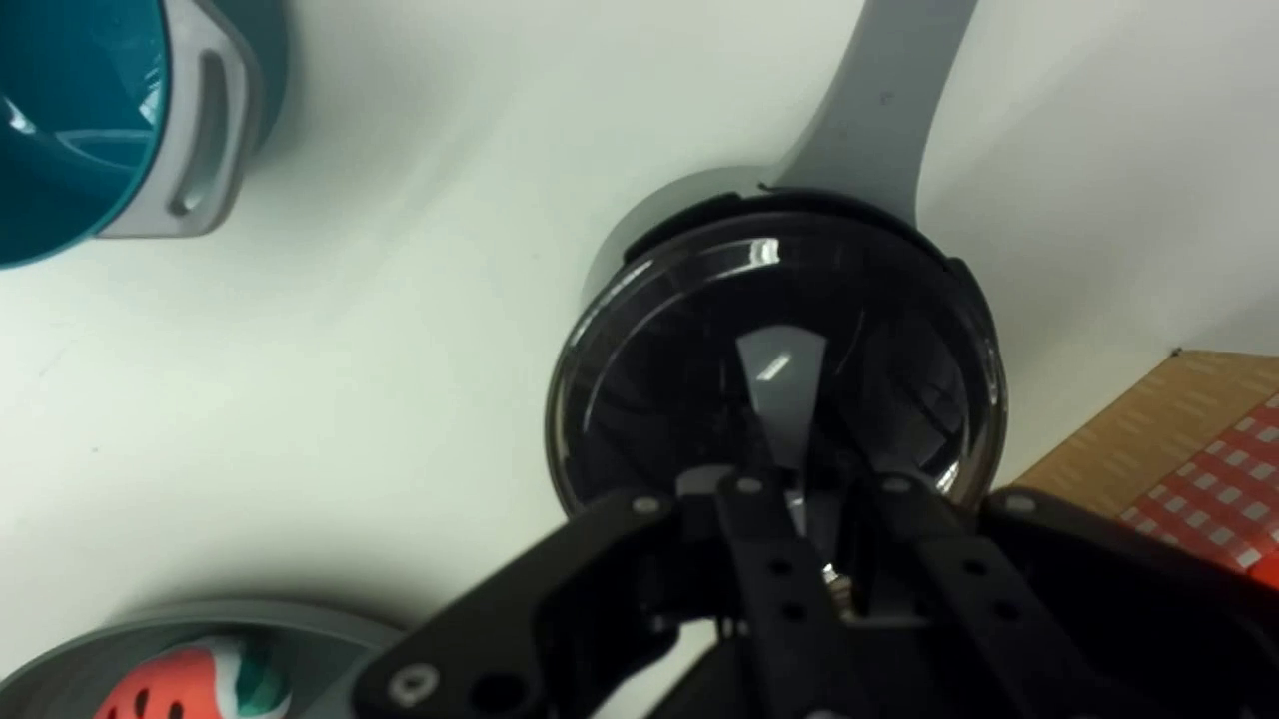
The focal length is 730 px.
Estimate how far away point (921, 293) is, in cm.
17.2
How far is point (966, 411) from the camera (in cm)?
18.2
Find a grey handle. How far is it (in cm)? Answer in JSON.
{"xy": [180, 208], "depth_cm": 17.2}
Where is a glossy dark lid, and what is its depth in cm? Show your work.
Location: (827, 278)
Endpoints: (560, 359), (996, 349)
Size in pixels = sqrt((996 - 560)^2 + (359 - 349)^2) = 436 px
Actual size ≈ 10.7 cm
Depth = focal length * actual size / size in pixels = 730 * 10.7 / 436 = 17.9 cm
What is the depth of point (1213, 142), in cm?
25.5
